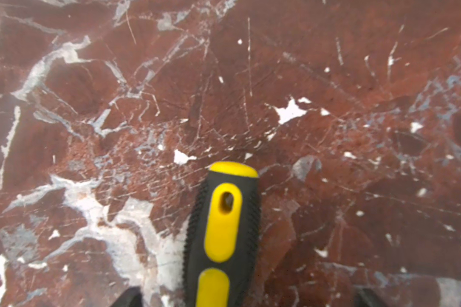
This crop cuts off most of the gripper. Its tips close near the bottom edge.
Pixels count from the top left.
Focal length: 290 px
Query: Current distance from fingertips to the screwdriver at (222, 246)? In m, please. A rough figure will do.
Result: 0.02 m
